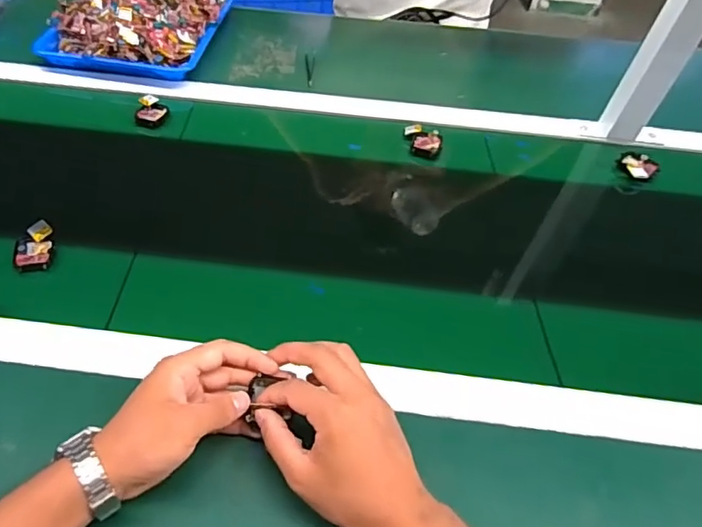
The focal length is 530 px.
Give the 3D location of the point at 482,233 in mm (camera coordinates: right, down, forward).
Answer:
(253, -64, 1128)

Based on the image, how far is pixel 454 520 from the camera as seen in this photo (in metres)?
0.36

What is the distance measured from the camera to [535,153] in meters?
1.11

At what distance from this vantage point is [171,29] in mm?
748

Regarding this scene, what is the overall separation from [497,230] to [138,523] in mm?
891

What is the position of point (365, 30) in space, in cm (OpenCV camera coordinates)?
(2.1, -45.8, 103.3)

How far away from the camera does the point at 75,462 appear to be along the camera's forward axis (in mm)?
323

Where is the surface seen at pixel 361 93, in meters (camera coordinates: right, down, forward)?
(0.013, -0.354, 1.101)

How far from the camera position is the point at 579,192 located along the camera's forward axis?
84.5 centimetres

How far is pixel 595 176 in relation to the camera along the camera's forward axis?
0.81m

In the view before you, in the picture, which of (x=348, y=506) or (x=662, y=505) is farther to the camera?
(x=662, y=505)

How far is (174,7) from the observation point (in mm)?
764

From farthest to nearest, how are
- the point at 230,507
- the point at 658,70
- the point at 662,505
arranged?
1. the point at 658,70
2. the point at 662,505
3. the point at 230,507

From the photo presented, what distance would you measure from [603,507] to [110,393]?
388 millimetres

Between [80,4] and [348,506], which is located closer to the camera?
[348,506]

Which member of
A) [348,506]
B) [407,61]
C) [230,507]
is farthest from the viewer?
[407,61]

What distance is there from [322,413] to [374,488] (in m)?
0.05

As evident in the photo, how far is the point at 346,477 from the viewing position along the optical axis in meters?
0.34

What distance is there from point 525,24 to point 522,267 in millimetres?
1912

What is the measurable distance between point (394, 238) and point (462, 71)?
0.39 m

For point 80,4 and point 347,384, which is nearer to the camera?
point 347,384

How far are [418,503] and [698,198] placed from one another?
32.09 inches

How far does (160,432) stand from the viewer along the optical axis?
334mm
